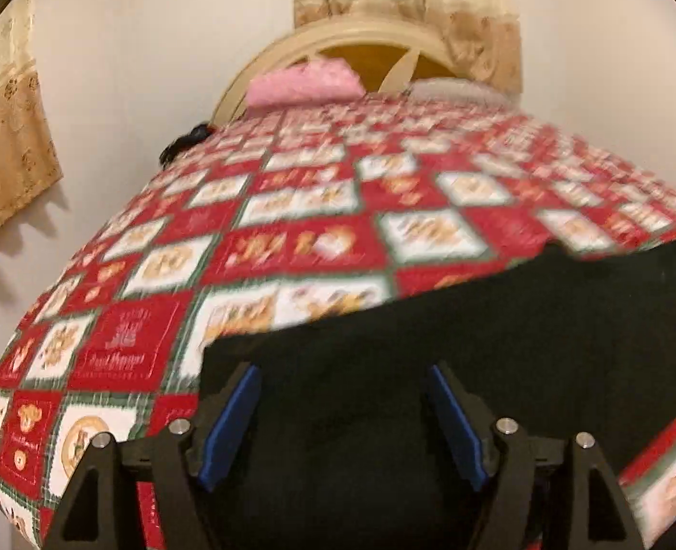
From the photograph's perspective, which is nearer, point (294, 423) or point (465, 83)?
point (294, 423)

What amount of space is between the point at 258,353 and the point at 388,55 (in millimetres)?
1883

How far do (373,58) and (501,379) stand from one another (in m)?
1.86

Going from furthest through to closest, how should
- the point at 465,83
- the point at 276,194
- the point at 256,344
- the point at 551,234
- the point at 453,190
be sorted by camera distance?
the point at 465,83, the point at 276,194, the point at 453,190, the point at 551,234, the point at 256,344

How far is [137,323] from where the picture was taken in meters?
0.19

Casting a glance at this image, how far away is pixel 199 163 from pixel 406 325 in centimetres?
65.4

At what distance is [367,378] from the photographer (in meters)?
0.12

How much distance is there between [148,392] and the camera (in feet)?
0.48

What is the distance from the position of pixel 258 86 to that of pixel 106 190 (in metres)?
0.97

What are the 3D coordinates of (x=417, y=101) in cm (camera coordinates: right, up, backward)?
(37.1, 83.1, -119.3)

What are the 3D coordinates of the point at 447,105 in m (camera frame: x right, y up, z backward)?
(0.484, 0.764, -1.093)

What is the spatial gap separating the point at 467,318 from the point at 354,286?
8.8 cm

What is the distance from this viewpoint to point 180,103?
1481 mm

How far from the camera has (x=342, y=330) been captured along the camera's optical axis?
142 millimetres

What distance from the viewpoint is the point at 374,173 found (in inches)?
14.98

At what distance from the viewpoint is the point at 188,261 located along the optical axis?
258 millimetres

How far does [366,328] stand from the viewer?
0.464ft

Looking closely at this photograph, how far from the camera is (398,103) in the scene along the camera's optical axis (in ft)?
3.66

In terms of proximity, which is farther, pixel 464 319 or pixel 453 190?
pixel 453 190

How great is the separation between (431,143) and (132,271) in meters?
0.51

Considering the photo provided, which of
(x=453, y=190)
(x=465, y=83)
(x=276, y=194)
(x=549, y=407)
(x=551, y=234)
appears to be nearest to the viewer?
(x=549, y=407)

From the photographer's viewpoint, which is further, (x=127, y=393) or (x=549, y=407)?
(x=127, y=393)

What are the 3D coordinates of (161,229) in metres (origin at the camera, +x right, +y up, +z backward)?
(-0.228, 0.061, -0.329)
